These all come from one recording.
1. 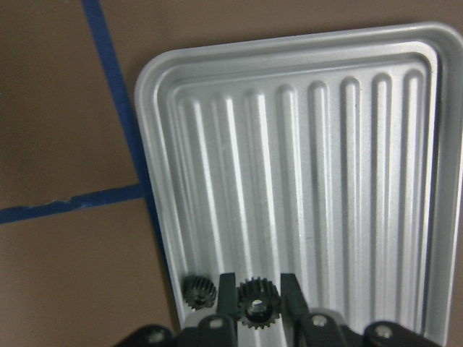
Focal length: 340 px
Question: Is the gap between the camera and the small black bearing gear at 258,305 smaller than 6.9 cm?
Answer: No.

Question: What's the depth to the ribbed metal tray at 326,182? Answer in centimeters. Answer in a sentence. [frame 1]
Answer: The estimated depth of the ribbed metal tray at 326,182 from the camera is 22.9 cm.

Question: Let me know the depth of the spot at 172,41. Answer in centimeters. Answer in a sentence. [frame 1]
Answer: In camera coordinates, the spot at 172,41 has a depth of 20.1 cm.

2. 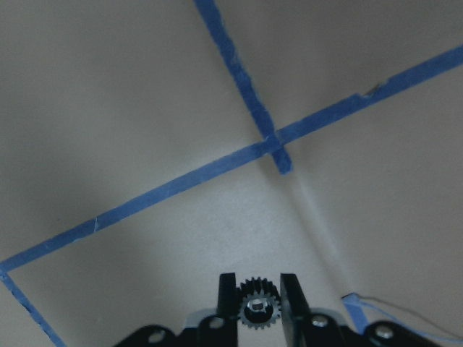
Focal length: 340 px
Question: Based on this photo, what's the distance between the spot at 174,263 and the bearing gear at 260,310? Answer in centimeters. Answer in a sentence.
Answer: The vector from the spot at 174,263 to the bearing gear at 260,310 has a length of 9.9 cm.

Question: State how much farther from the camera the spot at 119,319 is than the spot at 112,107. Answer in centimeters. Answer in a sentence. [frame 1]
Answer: The spot at 119,319 is farther from the camera than the spot at 112,107 by 4.6 cm.

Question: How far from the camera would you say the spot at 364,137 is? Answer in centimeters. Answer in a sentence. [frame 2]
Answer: Relative to the camera, the spot at 364,137 sits at a depth of 19.5 cm.

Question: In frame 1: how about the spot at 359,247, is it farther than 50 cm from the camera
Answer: No.

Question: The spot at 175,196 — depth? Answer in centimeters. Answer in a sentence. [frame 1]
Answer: The estimated depth of the spot at 175,196 from the camera is 22.6 cm.

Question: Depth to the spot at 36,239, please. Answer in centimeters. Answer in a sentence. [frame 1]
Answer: The distance from the camera to the spot at 36,239 is 23.3 cm.

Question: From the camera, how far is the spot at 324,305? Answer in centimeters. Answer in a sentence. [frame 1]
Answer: Seen from the camera, the spot at 324,305 lies at a depth of 25.8 cm.

